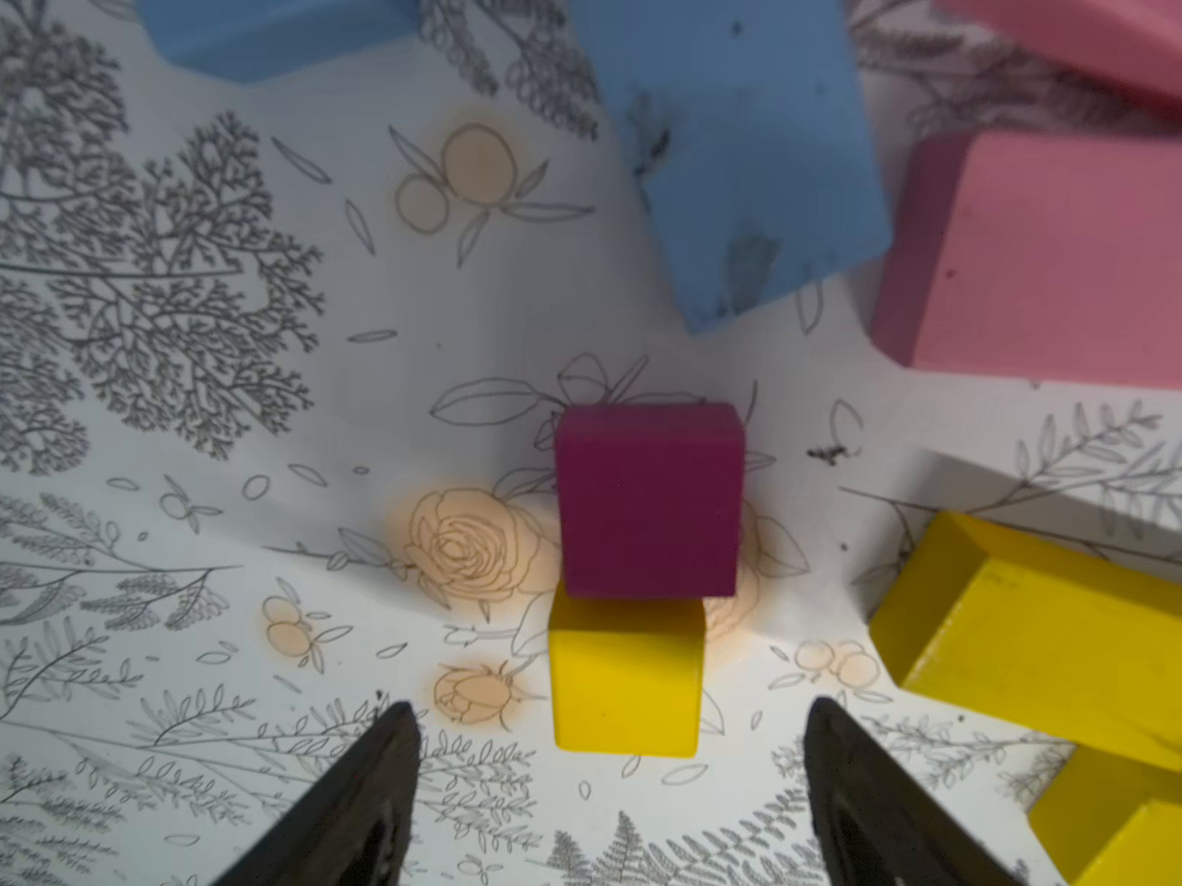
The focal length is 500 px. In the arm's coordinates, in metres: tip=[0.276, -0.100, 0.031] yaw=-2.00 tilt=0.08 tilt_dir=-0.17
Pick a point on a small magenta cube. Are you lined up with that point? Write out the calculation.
Small magenta cube: at (649, 463)
Spot straight below the gripper: (605, 710)
Error right in the picture: about 0.007 m
Error up in the picture: about 0.050 m
Picture right, in the arm's axes = (cos(yaw), sin(yaw)) = (cos(-2.00), sin(-2.00)) = (-0.416, -0.909)
Picture up, in the arm's axes = (-sin(yaw), cos(yaw)) = (0.909, -0.416)
Move = error right * picture right + error up * picture up = 0.007 * (-0.416, -0.909) + 0.050 * (0.909, -0.416) = (0.043, -0.027) m
Goal = tip + move = (0.276, -0.100) + (0.043, -0.027) = (0.319, -0.127) m
Distance to move = sqrt(0.043^2 + (-0.027)^2) = 0.051 m
Lined up (within 0.02 m)? 0.051 >= 0.02, so no
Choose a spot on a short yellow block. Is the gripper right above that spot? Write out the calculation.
Short yellow block: at (1019, 629)
Spot straight below the gripper: (605, 710)
Error right in the picture: about 0.071 m
Error up in the picture: about 0.023 m
Picture right, in the arm's axes = (cos(yaw), sin(yaw)) = (cos(-2.00), sin(-2.00)) = (-0.416, -0.909)
Picture up, in the arm's axes = (-sin(yaw), cos(yaw)) = (0.909, -0.416)
Move = error right * picture right + error up * picture up = 0.071 * (-0.416, -0.909) + 0.023 * (0.909, -0.416) = (-0.009, -0.074) m
Goal = tip + move = (0.276, -0.100) + (-0.009, -0.074) = (0.267, -0.174) m
Distance to move = sqrt((-0.009)^2 + (-0.074)^2) = 0.075 m
Lined up (within 0.02 m)? 0.075 >= 0.02, so no
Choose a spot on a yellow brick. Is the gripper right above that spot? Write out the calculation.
Yellow brick: at (1132, 822)
Spot straight below the gripper: (605, 710)
Error right in the picture: about 0.107 m
Error up in the picture: about -0.023 m
Picture right, in the arm's axes = (cos(yaw), sin(yaw)) = (cos(-2.00), sin(-2.00)) = (-0.416, -0.909)
Picture up, in the arm's axes = (-sin(yaw), cos(yaw)) = (0.909, -0.416)
Move = error right * picture right + error up * picture up = 0.107 * (-0.416, -0.909) + (-0.023) * (0.909, -0.416) = (-0.065, -0.088) m
Goal = tip + move = (0.276, -0.100) + (-0.065, -0.088) = (0.211, -0.188) m
Distance to move = sqrt((-0.065)^2 + (-0.088)^2) = 0.109 m
Lined up (within 0.02 m)? 0.109 >= 0.02, so no
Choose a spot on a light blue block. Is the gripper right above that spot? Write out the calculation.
Light blue block: at (728, 81)
Spot straight below the gripper: (605, 710)
Error right in the picture: about 0.015 m
Error up in the picture: about 0.098 m
Picture right, in the arm's axes = (cos(yaw), sin(yaw)) = (cos(-2.00), sin(-2.00)) = (-0.416, -0.909)
Picture up, in the arm's axes = (-sin(yaw), cos(yaw)) = (0.909, -0.416)
Move = error right * picture right + error up * picture up = 0.015 * (-0.416, -0.909) + 0.098 * (0.909, -0.416) = (0.083, -0.054) m
Goal = tip + move = (0.276, -0.100) + (0.083, -0.054) = (0.359, -0.154) m
Distance to move = sqrt(0.083^2 + (-0.054)^2) = 0.099 m
Lined up (within 0.02 m)? 0.099 >= 0.02, so no
